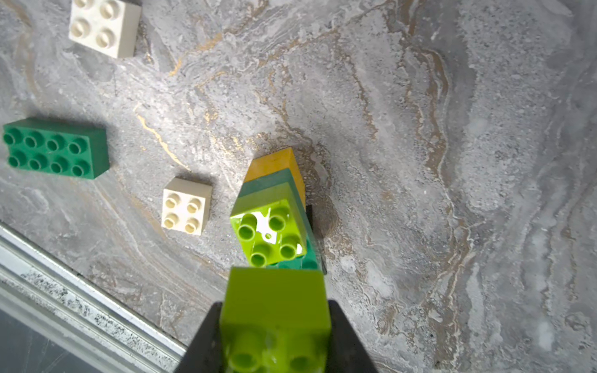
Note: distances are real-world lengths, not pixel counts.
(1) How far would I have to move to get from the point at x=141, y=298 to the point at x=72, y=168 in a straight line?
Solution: about 5.3 inches
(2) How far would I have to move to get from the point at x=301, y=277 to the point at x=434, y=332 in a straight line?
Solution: about 9.4 inches
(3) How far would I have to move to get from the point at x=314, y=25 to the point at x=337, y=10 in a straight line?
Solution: about 0.7 inches
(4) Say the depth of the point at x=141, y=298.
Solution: about 10.5 inches
